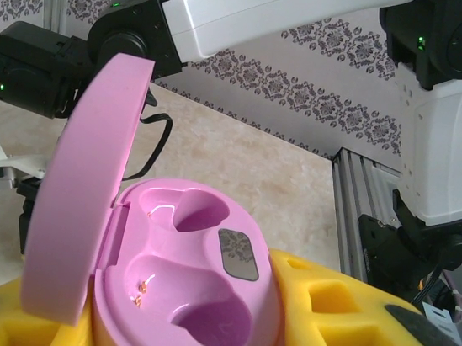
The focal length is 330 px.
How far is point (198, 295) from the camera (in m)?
0.07
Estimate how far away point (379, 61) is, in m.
0.62
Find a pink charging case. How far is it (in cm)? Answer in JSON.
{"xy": [174, 257], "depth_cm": 7.3}
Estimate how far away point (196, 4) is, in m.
0.23
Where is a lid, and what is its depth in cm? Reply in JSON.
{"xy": [79, 188], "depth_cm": 5.5}
